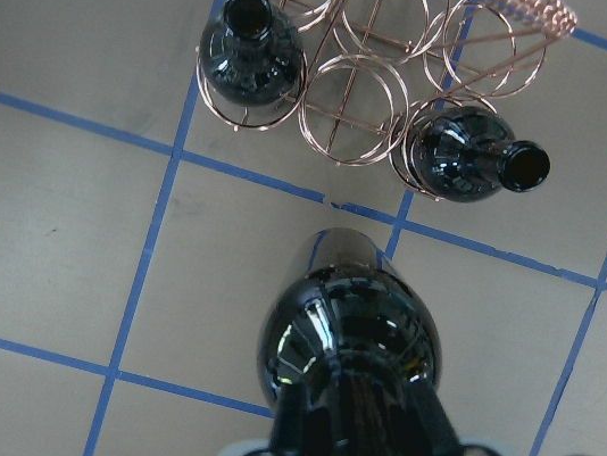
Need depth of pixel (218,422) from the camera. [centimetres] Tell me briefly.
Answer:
I'd estimate 57.3 cm.
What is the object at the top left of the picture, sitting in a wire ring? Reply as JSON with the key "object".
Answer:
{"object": "dark glass bottle"}
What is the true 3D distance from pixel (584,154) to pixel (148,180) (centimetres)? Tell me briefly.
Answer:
Roughly 45.1 cm in a straight line.
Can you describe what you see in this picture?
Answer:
A dark bottle is seen close up from above over a pale tiled surface with blue lines, near a copper-coloured wire rack holding two more dark bottles.
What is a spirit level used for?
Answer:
It is used to check whether a surface is level or upright.
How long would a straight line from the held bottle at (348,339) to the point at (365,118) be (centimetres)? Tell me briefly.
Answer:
~37.9 cm
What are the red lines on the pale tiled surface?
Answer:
The lines are blue, not red.
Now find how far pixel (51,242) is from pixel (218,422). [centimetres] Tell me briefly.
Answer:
They're about 25.5 cm apart.
